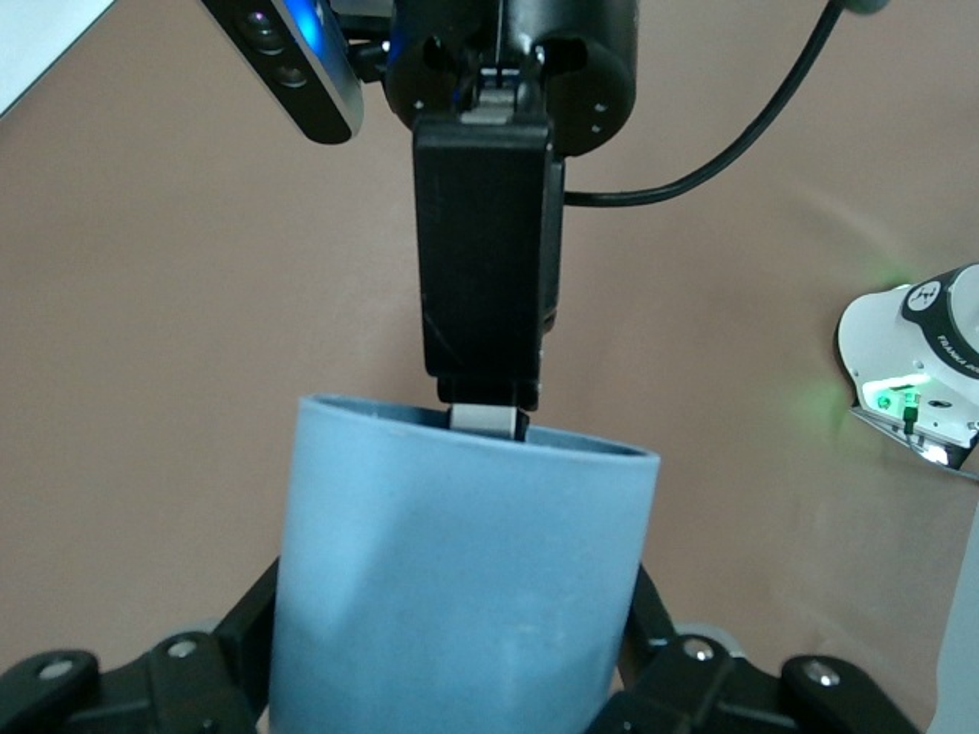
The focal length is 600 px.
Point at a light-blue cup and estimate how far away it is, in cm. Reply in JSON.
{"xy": [456, 566], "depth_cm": 9.5}
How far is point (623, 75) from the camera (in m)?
0.156
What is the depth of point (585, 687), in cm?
10.7
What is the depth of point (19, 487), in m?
0.538
